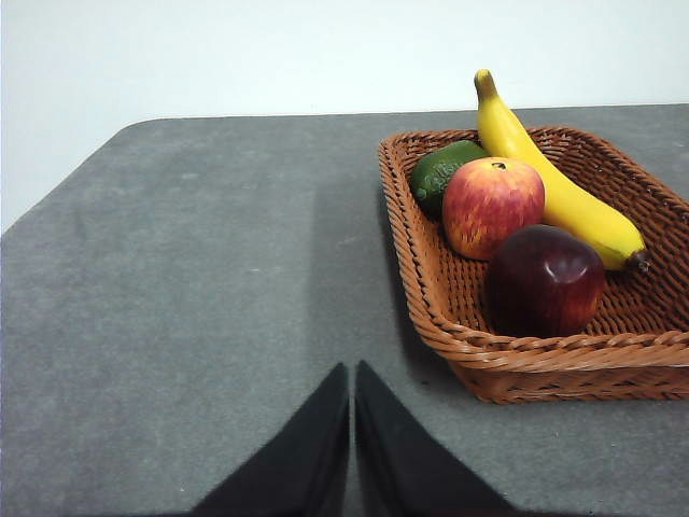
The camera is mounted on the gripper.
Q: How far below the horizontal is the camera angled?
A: 33 degrees.
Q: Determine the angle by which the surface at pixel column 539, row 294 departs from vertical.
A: 16 degrees.
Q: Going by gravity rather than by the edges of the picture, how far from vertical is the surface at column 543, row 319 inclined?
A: 2 degrees.
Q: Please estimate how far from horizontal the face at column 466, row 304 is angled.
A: 2 degrees.
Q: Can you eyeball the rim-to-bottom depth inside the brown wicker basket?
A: 0.052 m.
